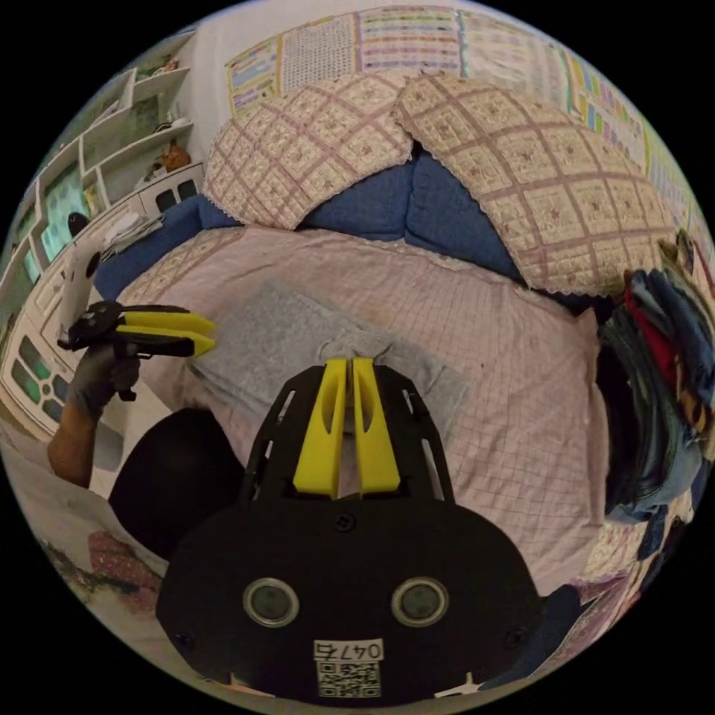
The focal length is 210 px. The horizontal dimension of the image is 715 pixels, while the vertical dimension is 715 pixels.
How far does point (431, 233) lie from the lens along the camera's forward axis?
22.64 inches

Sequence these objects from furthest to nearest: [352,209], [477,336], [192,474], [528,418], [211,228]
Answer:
[211,228] > [352,209] > [477,336] > [528,418] > [192,474]

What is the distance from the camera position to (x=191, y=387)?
1.169 ft

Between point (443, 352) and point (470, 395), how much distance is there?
0.099m

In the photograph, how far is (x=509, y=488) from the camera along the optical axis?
0.247 m

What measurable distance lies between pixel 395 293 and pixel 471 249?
0.319 meters

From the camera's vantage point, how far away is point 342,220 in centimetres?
64.0

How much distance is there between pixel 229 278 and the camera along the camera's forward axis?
545mm

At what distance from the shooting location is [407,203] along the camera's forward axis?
0.581m

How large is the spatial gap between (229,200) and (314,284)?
772 millimetres

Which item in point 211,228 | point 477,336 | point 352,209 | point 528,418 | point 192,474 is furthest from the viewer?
point 211,228

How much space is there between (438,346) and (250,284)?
1.680 feet

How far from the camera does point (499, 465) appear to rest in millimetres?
267

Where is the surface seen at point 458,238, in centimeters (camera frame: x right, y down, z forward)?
(30.2, -37.7, 53.1)

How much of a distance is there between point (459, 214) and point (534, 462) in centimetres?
64.0

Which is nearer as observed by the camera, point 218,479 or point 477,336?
point 218,479

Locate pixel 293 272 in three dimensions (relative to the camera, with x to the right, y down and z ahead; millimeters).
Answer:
(-185, -251, 539)

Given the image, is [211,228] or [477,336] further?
[211,228]

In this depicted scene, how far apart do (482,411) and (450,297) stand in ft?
0.968

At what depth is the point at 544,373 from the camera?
0.358m

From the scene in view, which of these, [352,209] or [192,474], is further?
[352,209]

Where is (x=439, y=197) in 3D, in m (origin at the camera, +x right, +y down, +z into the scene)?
(0.241, -0.497, 0.489)

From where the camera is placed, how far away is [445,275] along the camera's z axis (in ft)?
1.756
